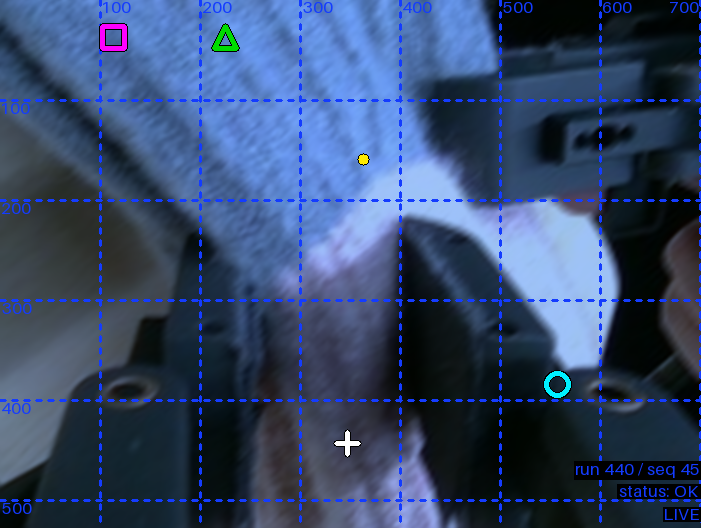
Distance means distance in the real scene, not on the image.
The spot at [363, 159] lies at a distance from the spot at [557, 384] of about 4.4 cm.
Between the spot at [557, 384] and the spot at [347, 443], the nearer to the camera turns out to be the spot at [557, 384].
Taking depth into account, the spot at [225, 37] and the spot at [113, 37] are 1.5 cm apart.
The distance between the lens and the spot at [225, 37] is 9.5 cm.
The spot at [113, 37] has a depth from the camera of 8.8 cm.
